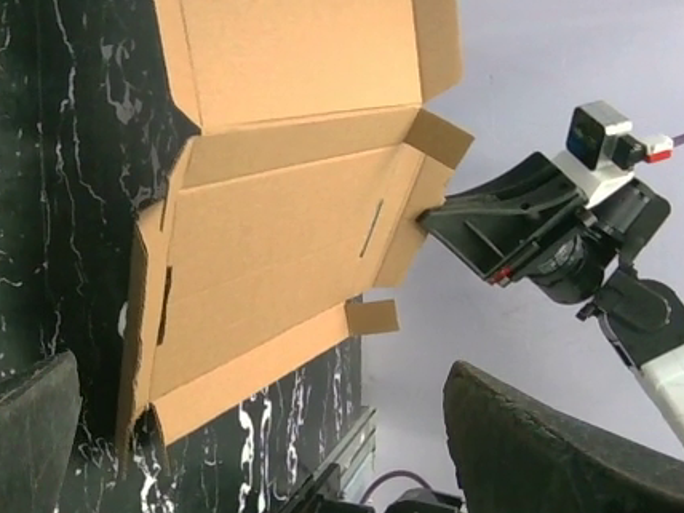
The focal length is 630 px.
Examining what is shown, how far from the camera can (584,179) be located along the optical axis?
0.524 meters

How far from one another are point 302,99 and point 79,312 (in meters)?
0.151

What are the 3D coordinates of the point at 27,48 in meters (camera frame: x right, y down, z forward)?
(-0.130, -0.087, 0.251)

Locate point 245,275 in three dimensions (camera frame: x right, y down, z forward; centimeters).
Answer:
(-5.6, 1.1, 35.9)

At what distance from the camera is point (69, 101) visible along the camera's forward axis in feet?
0.908

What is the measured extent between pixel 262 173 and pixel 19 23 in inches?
5.09

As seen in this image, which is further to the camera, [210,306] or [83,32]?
[210,306]

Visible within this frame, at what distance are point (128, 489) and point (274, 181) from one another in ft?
0.603

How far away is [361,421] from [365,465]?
69 millimetres

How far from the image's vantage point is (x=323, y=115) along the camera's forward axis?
1.088 feet

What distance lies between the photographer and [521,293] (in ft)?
2.720

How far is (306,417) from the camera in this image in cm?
61.6

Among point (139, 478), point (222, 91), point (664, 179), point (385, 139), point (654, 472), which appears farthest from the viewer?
point (664, 179)

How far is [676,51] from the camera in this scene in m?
0.785

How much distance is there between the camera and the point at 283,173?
337mm

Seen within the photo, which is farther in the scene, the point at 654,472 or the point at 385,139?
the point at 385,139

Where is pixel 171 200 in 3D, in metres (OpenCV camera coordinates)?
(-0.076, -0.025, 0.275)

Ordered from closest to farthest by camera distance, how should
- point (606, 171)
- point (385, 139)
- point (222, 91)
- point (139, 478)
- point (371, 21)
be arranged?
1. point (222, 91)
2. point (139, 478)
3. point (371, 21)
4. point (385, 139)
5. point (606, 171)

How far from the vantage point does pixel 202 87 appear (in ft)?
0.872

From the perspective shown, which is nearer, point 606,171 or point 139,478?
point 139,478

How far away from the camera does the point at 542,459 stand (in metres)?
0.097

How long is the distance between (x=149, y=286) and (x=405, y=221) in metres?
0.265

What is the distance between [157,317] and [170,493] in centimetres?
13.2
